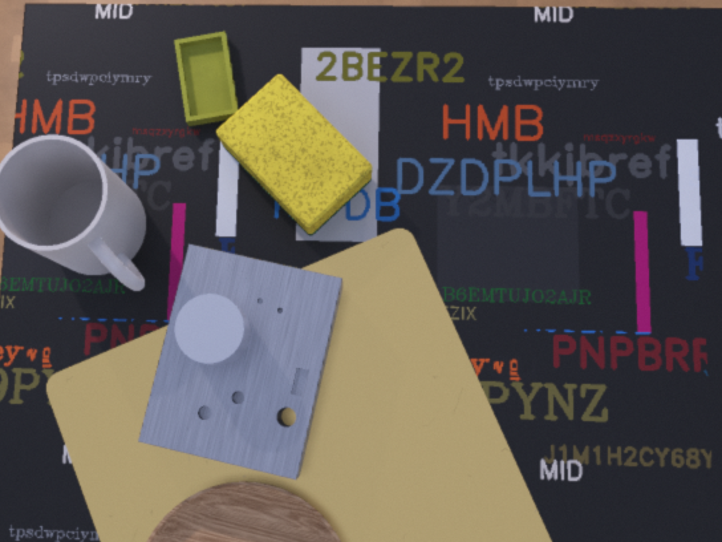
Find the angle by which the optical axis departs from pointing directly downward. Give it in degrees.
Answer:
9
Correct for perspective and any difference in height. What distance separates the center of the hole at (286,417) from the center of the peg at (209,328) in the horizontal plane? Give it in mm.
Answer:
76
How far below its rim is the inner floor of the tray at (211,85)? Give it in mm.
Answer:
8
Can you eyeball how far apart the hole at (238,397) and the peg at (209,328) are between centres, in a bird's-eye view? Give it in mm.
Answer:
47
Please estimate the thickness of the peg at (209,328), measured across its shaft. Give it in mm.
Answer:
46
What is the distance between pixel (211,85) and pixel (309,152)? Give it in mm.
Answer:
107
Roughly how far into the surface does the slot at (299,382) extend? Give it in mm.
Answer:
5
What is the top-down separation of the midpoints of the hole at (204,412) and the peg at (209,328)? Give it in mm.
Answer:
56
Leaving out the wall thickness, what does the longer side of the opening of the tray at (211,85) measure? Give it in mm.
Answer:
61
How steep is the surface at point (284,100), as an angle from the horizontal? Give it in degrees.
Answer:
0
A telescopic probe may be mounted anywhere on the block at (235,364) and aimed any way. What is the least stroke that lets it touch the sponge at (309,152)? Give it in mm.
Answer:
32
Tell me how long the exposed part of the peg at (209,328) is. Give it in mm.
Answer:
38
